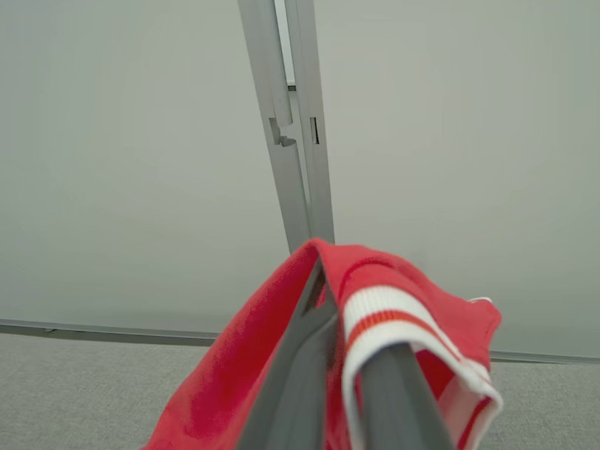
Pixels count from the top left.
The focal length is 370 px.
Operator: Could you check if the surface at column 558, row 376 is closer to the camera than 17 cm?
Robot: No.
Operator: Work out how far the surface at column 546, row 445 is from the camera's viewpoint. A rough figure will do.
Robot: I'd say 24 cm.
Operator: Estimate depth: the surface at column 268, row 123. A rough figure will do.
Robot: The camera is 48 cm from the surface at column 268, row 123.
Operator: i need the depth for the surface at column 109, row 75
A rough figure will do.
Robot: 49 cm or so.
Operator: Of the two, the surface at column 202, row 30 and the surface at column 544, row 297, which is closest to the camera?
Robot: The surface at column 202, row 30.
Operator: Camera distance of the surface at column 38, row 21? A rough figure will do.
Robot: That's 47 cm.
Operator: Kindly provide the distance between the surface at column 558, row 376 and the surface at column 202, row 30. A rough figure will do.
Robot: Best guess: 51 cm.
